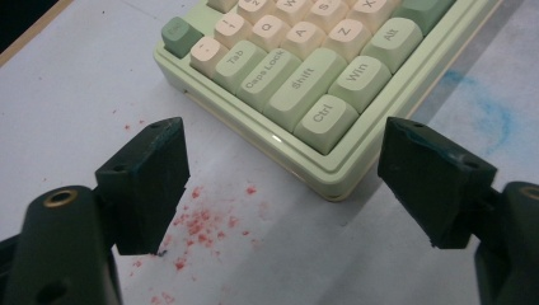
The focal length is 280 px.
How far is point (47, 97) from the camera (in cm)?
24.2
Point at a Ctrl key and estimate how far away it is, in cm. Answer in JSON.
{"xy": [332, 116], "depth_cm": 11.0}
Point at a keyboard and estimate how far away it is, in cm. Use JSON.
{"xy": [301, 69], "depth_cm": 12.4}
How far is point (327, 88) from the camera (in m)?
0.122
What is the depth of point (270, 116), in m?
0.125
